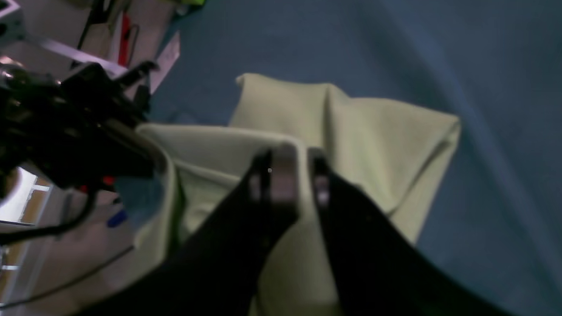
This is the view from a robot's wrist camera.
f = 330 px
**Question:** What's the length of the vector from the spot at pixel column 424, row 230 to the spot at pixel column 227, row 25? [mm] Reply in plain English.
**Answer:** Best guess: 303 mm.

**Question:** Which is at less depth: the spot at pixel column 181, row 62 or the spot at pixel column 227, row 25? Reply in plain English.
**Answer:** The spot at pixel column 227, row 25 is nearer.

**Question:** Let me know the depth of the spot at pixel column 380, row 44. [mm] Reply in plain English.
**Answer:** The camera is 194 mm from the spot at pixel column 380, row 44.

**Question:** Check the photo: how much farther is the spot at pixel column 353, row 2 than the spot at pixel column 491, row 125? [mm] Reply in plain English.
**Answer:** I'd say 86 mm.

